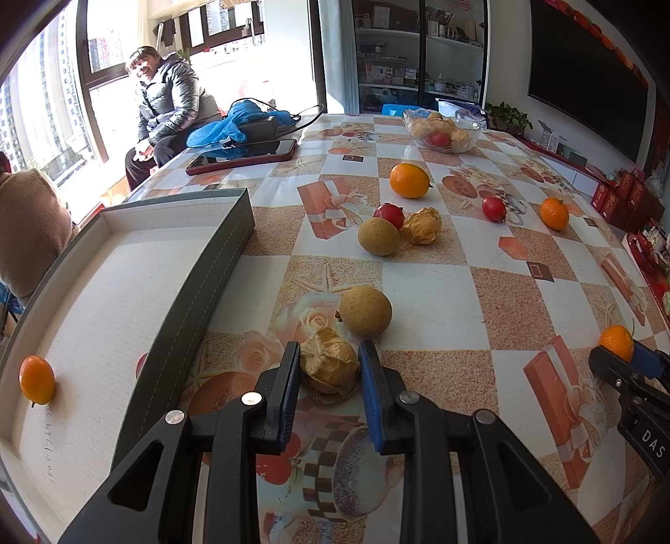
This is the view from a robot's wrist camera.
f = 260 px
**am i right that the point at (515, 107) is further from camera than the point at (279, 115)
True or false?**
True.

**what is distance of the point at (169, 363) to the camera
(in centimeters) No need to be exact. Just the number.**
10

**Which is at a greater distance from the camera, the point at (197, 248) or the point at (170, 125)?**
point at (170, 125)

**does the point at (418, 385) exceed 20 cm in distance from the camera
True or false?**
False.

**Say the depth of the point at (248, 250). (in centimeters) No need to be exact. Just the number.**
19

